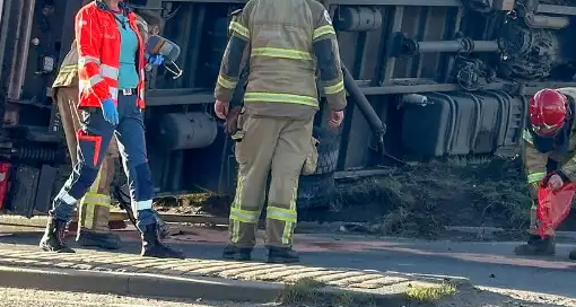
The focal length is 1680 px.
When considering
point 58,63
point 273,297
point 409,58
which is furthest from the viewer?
point 409,58

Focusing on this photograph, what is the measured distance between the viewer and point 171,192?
1207 cm

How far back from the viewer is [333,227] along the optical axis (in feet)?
42.1

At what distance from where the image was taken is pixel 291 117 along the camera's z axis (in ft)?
32.9

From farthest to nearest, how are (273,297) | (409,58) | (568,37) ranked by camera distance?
(568,37) > (409,58) > (273,297)

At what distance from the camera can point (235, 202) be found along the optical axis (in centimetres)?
1036

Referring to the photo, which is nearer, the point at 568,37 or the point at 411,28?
the point at 411,28

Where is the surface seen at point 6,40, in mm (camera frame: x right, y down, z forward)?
(-1808, -728, 10770)

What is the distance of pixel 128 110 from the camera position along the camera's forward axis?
32.6ft

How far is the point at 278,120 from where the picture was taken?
10064 millimetres

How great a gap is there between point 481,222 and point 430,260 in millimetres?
1684

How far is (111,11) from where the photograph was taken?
32.1 ft

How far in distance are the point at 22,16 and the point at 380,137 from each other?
4016 mm

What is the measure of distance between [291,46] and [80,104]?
1300 millimetres

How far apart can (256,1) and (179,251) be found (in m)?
1.63

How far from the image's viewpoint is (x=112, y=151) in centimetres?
1073

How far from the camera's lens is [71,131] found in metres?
10.4

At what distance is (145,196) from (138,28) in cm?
101

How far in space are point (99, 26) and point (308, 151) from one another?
4.92ft

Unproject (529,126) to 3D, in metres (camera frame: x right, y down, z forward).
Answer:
(1.59, -0.17, 11.10)

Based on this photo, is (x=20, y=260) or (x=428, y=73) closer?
(x=20, y=260)

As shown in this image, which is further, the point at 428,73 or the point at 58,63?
the point at 428,73

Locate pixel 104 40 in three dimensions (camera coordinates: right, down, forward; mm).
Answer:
(-1066, -659, 9756)
